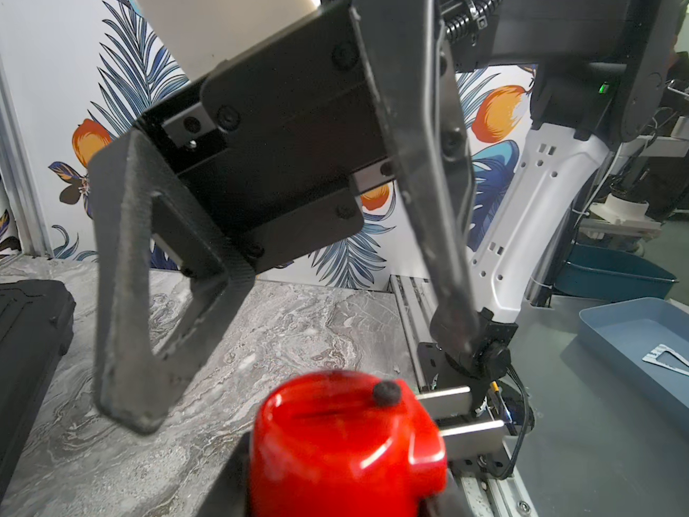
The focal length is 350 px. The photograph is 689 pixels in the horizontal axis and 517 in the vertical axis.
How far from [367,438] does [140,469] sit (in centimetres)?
39.4

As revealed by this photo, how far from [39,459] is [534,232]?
1.792 ft

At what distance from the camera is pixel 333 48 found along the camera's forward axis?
0.105m

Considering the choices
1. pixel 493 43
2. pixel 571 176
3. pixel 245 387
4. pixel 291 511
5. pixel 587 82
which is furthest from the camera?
pixel 245 387

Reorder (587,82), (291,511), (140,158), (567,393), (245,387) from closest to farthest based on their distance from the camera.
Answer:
(291,511)
(140,158)
(587,82)
(245,387)
(567,393)

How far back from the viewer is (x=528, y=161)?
1.230 ft

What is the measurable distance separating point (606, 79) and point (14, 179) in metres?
0.883

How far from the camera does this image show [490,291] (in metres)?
0.395

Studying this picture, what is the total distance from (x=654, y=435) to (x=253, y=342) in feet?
1.834

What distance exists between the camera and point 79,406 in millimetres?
402

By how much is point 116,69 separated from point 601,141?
27.82 inches

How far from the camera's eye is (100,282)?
0.079 metres

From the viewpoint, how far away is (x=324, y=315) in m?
0.617

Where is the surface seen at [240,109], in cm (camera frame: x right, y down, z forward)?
(-3.3, -4.5, 11.2)

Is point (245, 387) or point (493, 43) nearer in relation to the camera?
point (493, 43)

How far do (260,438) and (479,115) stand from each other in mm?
670

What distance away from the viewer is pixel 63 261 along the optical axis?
652mm

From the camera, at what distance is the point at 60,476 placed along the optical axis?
338 millimetres

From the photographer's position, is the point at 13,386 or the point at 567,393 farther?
the point at 567,393

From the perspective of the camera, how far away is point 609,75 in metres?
0.308

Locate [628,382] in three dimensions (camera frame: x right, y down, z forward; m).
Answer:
(0.435, 0.178, 0.553)

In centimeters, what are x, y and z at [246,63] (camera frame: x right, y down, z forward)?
(-2.9, -5.4, 10.4)

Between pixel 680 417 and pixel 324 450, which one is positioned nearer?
pixel 324 450
